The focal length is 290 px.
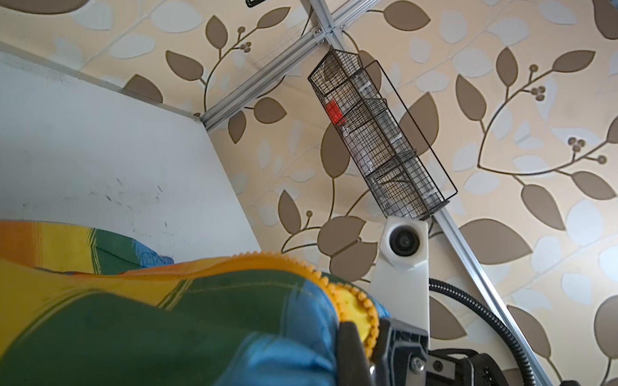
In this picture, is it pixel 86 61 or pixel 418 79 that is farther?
pixel 418 79

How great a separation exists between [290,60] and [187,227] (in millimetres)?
467

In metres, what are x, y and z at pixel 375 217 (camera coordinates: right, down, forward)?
(0.166, 0.054, 0.701)

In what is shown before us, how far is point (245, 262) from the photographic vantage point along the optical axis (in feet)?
0.377

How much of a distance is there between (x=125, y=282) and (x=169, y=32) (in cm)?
57.3

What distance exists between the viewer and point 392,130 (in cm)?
64.8

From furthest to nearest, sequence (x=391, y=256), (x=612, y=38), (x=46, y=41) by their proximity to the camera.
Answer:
(x=612, y=38) > (x=46, y=41) > (x=391, y=256)

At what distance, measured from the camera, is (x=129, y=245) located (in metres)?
0.432

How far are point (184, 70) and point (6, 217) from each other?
426mm

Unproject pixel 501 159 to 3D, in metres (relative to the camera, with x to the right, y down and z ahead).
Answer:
(0.429, -0.070, 0.603)

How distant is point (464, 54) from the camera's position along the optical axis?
0.634 meters

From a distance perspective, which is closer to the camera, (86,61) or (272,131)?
(86,61)

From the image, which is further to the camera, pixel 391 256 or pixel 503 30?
pixel 503 30

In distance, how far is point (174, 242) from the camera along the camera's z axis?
51.1 cm

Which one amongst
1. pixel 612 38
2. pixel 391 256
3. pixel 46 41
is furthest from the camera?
pixel 612 38

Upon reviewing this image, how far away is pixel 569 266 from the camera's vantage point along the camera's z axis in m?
0.558

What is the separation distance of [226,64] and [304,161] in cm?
28.7

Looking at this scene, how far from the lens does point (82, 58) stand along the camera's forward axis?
526mm

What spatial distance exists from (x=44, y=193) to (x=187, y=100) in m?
0.424

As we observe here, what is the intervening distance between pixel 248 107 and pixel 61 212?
526 millimetres

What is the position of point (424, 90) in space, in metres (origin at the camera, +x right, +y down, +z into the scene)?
(0.280, -0.231, 0.662)

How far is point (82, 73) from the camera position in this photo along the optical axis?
54.6cm

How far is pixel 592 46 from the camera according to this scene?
1.788ft
